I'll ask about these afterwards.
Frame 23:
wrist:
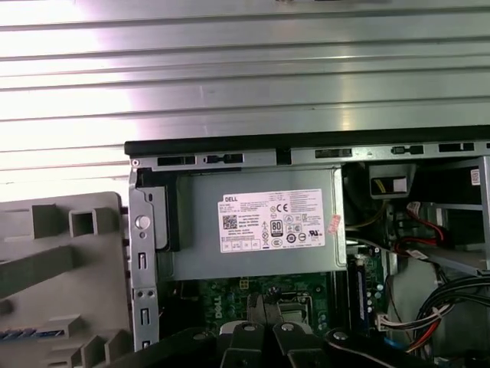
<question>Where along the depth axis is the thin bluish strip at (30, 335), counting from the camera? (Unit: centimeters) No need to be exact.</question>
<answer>The thin bluish strip at (30, 335) sits about 34 cm away.</answer>
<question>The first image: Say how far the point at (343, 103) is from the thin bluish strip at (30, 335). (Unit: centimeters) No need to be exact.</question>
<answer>I get 47 cm.</answer>
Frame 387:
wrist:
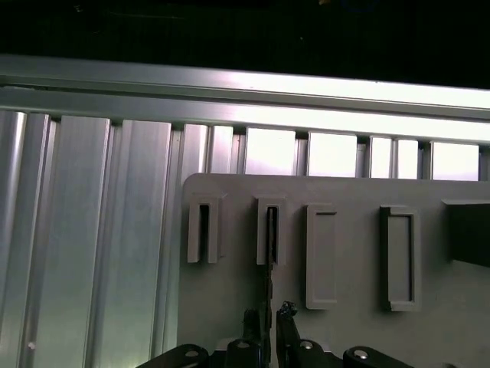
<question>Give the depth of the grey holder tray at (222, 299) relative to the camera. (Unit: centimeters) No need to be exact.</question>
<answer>About 18 cm.</answer>
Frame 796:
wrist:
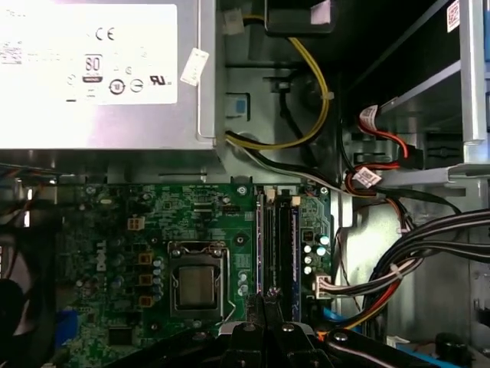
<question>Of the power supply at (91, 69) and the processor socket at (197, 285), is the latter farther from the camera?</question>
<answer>Yes</answer>
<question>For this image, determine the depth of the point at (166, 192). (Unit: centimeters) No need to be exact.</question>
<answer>Estimated at 27 cm.</answer>
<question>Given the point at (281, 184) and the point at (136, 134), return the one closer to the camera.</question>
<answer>The point at (136, 134), it seems.</answer>
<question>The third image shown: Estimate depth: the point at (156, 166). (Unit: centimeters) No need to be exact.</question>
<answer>Depth: 21 cm.</answer>
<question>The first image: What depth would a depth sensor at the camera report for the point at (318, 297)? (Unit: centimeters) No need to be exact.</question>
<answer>It's roughly 36 cm from the lens.</answer>
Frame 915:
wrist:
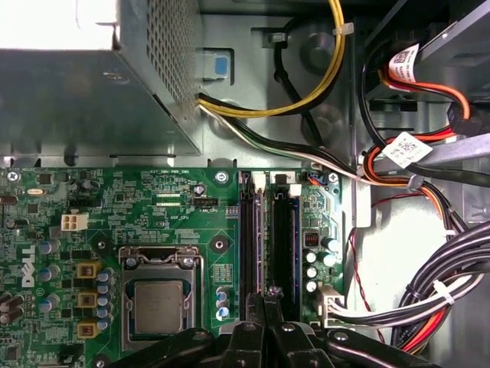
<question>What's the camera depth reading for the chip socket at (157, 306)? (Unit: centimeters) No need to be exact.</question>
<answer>19 cm, roughly.</answer>
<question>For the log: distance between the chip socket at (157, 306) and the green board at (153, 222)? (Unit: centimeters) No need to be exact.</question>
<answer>I'd say 5 cm.</answer>
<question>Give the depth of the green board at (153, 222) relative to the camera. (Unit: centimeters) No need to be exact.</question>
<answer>Looks like 19 cm.</answer>
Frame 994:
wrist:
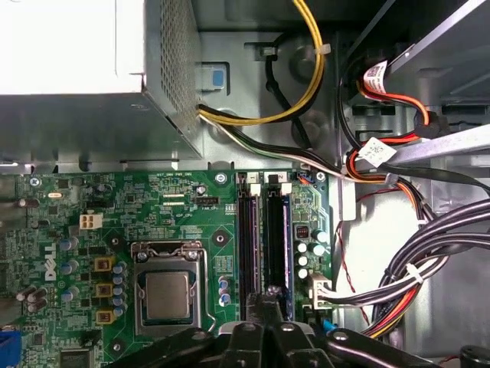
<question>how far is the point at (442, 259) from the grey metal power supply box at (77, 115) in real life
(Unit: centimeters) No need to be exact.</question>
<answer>approx 19 cm</answer>
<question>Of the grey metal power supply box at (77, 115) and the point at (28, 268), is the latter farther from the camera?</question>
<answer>Yes</answer>
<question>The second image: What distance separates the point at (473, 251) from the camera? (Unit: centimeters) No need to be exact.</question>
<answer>That's 16 cm.</answer>
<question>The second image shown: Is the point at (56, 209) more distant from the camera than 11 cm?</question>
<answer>Yes</answer>
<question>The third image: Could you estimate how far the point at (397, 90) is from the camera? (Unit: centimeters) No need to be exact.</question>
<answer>19 cm, roughly.</answer>
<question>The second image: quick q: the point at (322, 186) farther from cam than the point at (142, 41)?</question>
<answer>No</answer>
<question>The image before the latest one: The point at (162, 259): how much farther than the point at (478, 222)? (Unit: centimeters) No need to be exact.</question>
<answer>Roughly 4 cm.</answer>
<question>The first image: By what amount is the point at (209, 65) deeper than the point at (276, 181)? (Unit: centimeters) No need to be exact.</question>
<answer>By about 16 cm.</answer>
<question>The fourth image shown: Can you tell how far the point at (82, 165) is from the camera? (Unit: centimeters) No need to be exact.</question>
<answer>Its depth is about 20 cm.</answer>
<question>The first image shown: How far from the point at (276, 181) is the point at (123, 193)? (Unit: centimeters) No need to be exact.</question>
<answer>Roughly 23 cm in a straight line.</answer>
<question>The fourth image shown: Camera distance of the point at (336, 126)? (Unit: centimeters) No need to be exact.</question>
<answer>Roughly 21 cm from the viewpoint.</answer>
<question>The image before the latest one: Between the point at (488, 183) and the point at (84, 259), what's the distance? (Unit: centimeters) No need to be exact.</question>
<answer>Around 22 cm.</answer>
